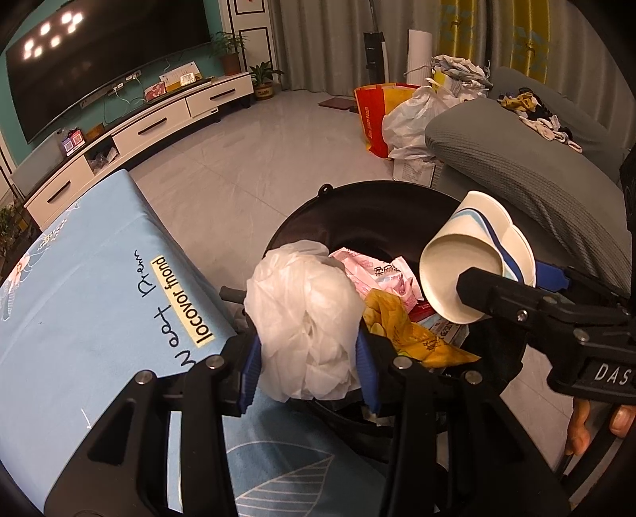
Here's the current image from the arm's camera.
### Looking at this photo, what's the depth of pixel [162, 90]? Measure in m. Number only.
1.336

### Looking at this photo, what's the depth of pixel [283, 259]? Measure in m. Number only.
0.112

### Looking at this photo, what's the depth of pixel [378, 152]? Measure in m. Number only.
1.057

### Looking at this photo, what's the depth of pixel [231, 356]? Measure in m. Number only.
0.081

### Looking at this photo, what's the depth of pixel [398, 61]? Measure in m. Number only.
1.232

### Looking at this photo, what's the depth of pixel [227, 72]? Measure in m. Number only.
1.585

